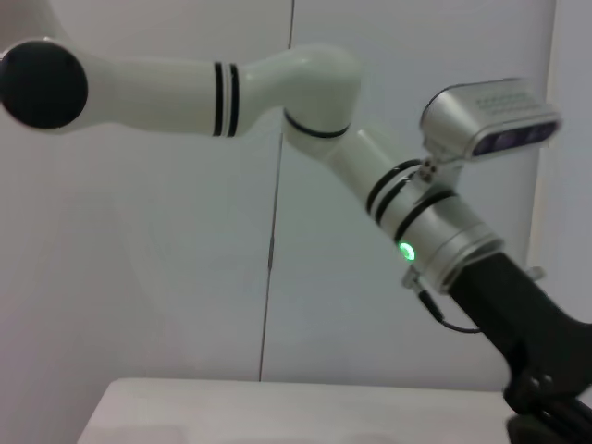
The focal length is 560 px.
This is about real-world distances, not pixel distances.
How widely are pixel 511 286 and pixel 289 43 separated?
478mm

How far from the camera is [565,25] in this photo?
797 millimetres

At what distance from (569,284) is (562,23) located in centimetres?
37.0

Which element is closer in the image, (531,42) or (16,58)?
(16,58)

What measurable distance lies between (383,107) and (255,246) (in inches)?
10.38

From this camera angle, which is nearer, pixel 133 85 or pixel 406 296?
pixel 133 85

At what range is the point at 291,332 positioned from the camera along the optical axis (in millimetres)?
790

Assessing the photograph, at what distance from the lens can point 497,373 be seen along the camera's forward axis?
840 millimetres

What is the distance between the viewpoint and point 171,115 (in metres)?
0.417

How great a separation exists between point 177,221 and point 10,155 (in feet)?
0.722

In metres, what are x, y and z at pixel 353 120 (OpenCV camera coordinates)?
(0.072, -0.143, 0.781)

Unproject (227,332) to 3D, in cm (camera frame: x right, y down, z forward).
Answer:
(-10.4, 15.1, 77.5)

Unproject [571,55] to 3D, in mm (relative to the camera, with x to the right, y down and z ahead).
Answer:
(371, -231, 780)

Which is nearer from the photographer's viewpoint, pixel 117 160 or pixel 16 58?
pixel 16 58

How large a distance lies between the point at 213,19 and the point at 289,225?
29.0 centimetres

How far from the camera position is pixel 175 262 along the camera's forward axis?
0.757 m

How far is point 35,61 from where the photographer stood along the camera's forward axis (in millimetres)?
361

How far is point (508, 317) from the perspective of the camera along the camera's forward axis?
1.352ft

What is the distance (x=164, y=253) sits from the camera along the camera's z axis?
2.473 ft

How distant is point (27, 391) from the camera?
0.735 m

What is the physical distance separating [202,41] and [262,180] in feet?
0.651
